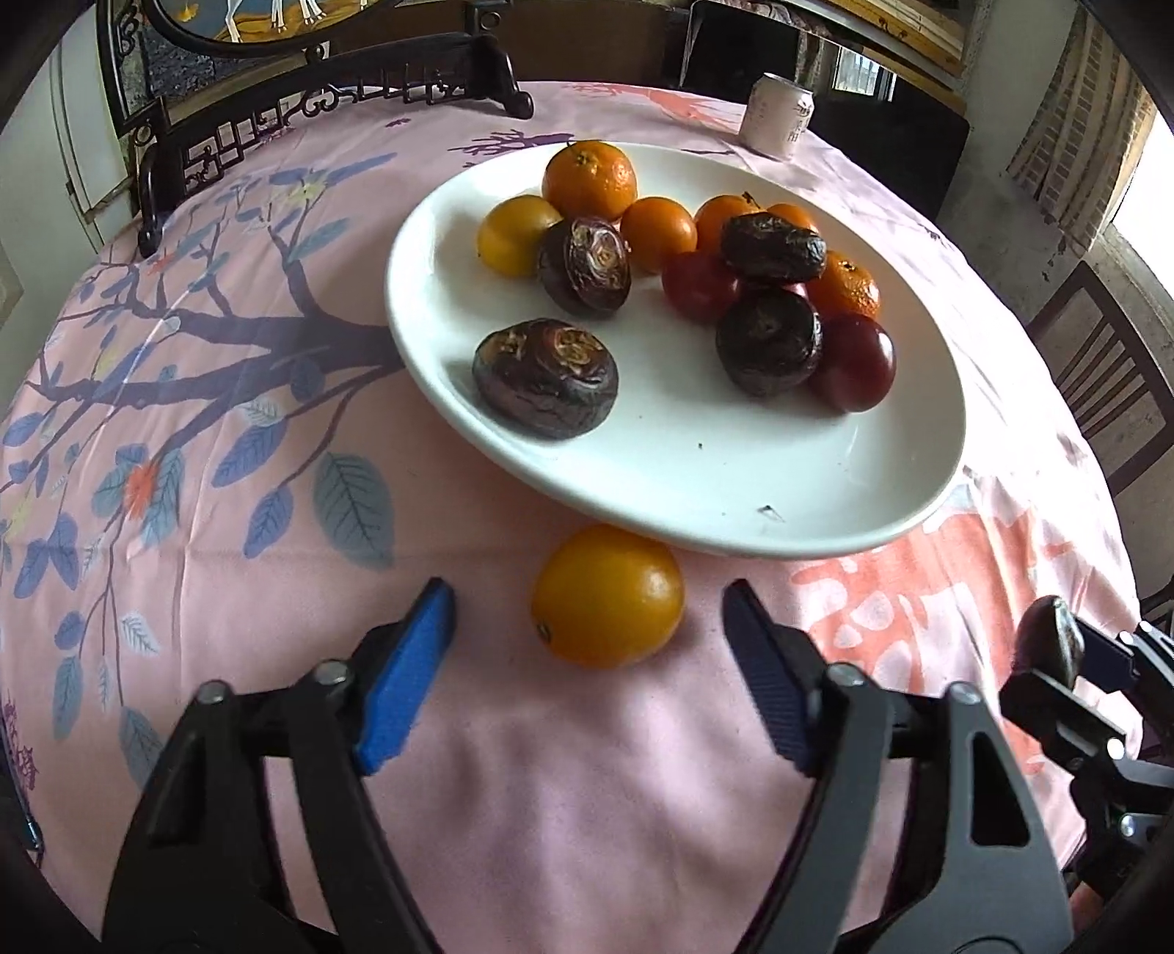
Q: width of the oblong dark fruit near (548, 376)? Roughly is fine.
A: Around 4 centimetres.
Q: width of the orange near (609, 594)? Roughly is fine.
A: Around 3 centimetres.
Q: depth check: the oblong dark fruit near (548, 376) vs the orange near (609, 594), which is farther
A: The oblong dark fruit.
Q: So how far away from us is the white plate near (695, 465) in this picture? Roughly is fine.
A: Around 14 centimetres.
